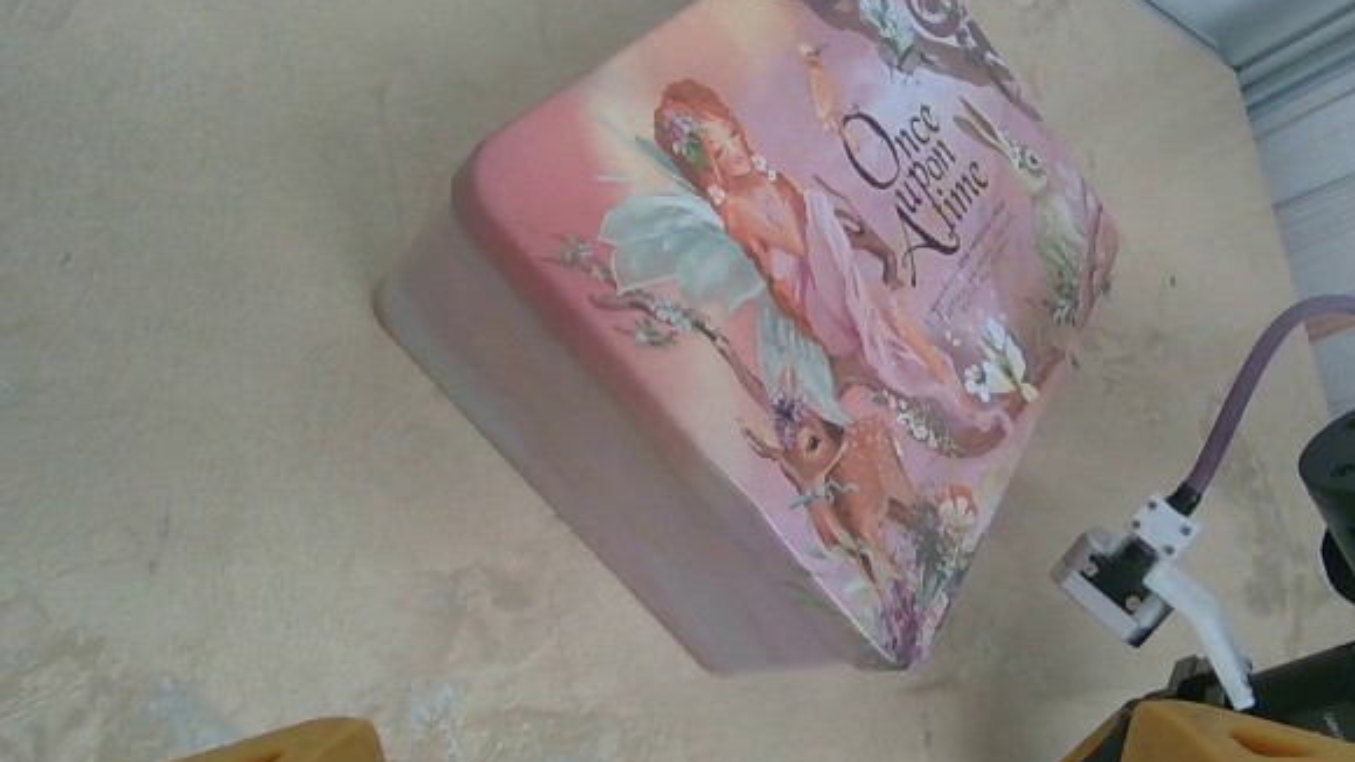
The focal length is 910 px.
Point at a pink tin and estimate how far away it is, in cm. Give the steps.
Pixel: (760, 291)
Edges: (603, 65), (964, 574)
Span in the image = √((964 − 603)² + (574 − 65)²) = 624 px
Physical span ≈ 17.8 cm
Distance = focal length × physical span / span in the image = 910 × 17.8 / 624 = 26.0 cm
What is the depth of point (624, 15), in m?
0.37
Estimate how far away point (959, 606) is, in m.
0.40
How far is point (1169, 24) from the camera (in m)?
0.75
